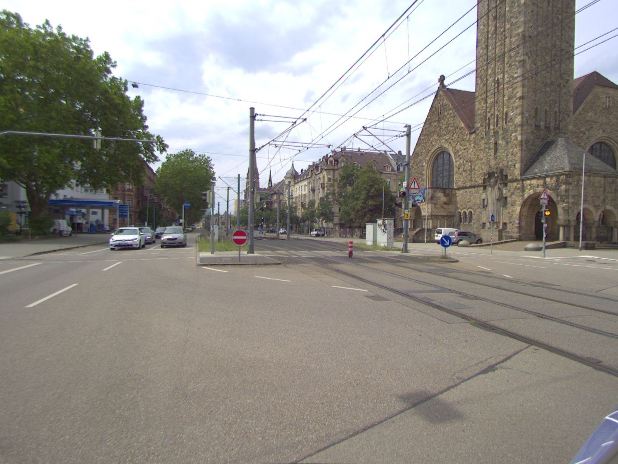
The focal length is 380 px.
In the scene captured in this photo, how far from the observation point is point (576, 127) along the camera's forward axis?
142 ft

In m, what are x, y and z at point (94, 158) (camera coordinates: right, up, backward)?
(-22.01, 7.21, -39.25)

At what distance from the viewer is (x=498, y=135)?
4256cm

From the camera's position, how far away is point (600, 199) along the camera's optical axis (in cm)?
3512

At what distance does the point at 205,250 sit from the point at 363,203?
138 feet

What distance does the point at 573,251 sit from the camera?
29154 millimetres

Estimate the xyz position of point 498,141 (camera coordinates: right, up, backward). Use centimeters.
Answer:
(2128, 978, -4288)

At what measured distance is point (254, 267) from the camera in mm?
13720

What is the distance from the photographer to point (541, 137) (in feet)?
131

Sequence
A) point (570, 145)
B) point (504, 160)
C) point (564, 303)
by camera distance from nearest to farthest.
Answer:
point (564, 303) → point (570, 145) → point (504, 160)

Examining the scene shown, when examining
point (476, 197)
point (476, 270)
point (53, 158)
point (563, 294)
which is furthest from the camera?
point (476, 197)

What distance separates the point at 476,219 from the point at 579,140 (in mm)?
14061

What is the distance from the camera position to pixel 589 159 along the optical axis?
3598 centimetres

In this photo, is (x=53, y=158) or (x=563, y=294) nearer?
(x=563, y=294)

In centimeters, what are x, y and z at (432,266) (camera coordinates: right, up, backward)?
(473, -128, -1467)

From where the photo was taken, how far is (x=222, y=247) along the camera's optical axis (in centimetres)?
2252

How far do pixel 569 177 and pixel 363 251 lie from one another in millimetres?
23508

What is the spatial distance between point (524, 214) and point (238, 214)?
31337 millimetres

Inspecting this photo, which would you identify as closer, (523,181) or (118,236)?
(118,236)

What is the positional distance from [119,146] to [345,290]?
45.9 meters

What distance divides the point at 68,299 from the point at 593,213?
137 feet

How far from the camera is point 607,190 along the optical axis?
35.3 m

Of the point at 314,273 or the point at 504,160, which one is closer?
the point at 314,273
